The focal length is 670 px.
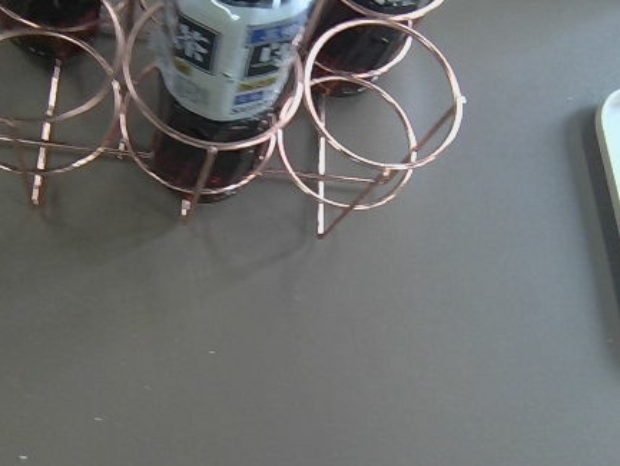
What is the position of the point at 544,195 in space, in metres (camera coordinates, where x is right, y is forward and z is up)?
(0.173, 0.500, 0.027)

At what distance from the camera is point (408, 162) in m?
0.432

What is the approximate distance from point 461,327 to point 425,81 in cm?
18.4

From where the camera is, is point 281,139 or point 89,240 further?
point 281,139

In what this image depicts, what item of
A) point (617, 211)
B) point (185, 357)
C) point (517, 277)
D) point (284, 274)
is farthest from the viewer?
point (617, 211)

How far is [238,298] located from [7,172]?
15.8 cm

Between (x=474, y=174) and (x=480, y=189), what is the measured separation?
12 millimetres

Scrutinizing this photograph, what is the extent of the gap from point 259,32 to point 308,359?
21.7 cm

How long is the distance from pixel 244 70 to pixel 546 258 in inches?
11.51

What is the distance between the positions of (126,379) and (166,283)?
0.062m

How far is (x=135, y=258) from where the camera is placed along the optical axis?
404mm

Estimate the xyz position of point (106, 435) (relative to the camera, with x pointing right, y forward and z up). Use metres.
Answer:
(-0.116, 0.369, -0.115)

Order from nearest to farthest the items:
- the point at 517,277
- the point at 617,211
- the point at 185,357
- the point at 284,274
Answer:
the point at 185,357 < the point at 284,274 < the point at 517,277 < the point at 617,211

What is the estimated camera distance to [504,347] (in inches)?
17.81

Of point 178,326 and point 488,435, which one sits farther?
point 488,435

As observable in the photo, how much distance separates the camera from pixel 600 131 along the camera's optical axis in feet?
1.721

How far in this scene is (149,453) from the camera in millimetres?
371

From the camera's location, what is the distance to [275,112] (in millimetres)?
345

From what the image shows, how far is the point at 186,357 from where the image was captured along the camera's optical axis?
394 millimetres

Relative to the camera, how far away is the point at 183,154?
36.0 centimetres

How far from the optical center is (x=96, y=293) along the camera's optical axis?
392mm

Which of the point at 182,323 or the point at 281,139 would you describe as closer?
the point at 182,323

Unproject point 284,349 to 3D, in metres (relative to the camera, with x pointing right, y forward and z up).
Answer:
(-0.016, 0.412, -0.072)
